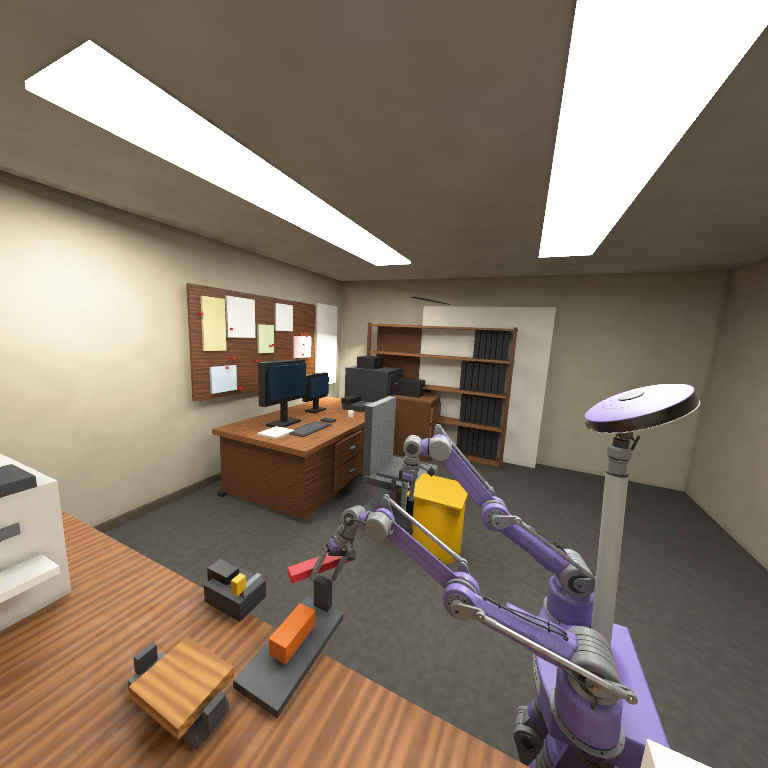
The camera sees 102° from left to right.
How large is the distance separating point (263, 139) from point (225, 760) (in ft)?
7.538

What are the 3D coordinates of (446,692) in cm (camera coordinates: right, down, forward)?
(33.4, 164.9, 166.1)

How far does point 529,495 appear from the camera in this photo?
3.823 m

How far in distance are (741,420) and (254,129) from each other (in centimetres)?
494.5

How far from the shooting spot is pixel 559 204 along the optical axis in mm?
2093

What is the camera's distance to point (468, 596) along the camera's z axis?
892 millimetres

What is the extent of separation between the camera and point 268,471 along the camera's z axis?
3141 millimetres

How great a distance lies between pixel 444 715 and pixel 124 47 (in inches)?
123.05

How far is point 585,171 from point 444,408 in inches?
148.39

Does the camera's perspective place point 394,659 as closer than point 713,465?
Yes

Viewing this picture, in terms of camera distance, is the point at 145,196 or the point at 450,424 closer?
the point at 145,196

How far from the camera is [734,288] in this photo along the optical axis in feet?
11.793

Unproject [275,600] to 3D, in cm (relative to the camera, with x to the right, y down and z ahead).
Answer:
(-75.9, 151.4, 217.3)

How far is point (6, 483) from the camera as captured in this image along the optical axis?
37.99 inches

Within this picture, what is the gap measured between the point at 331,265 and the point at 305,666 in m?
4.446

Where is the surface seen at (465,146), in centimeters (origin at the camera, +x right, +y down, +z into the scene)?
(40.9, -119.1, 155.8)

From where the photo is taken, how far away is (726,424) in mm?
3455

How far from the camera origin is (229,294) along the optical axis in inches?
141.26

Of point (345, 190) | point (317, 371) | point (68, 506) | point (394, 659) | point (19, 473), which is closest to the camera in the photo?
point (19, 473)

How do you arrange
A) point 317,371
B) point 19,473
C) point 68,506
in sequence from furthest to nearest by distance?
point 317,371, point 68,506, point 19,473

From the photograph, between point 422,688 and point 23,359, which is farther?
point 23,359

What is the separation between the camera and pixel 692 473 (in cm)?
399.0

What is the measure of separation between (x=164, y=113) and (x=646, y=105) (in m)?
1.995
